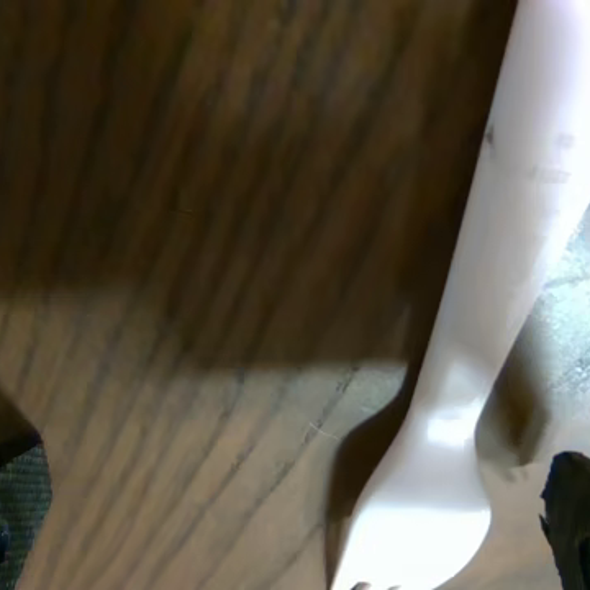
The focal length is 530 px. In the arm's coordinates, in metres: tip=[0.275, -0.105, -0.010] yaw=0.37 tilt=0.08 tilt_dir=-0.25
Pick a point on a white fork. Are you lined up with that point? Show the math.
White fork: at (589, 51)
Going straight down, the gripper lands at: (289, 467)
Gap right in the picture ~ 0.034 m
Gap up in the picture ~ 0.071 m
Picture right, in the arm's axes = (cos(yaw), sin(yaw)) = (cos(0.37), sin(0.37)) = (0.932, 0.362)
Picture up, in the arm's axes = (-sin(yaw), cos(yaw)) = (-0.362, 0.932)
Move = gap right * picture right + gap up * picture up = 0.034 * (0.932, 0.362) + 0.071 * (-0.362, 0.932) = (0.006, 0.078) m
Target = tip + move = (0.275, -0.105) + (0.006, 0.078) = (0.281, -0.027) m
Length of the move = sqrt(0.006**2 + 0.078**2) = 0.078 m
Lined up (within 0.02 m)? 0.078 >= 0.02, so no
